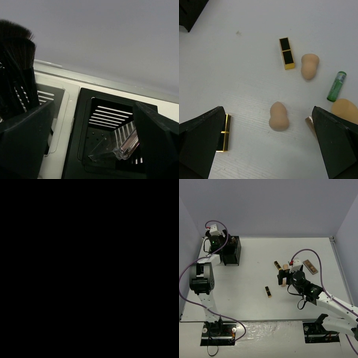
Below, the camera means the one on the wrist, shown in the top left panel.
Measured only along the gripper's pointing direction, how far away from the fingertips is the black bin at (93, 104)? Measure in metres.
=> That'd be 0.027 m.
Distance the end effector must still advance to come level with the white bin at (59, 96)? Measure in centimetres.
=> Estimated 3.2 cm.
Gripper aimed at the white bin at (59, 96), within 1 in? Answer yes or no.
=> No
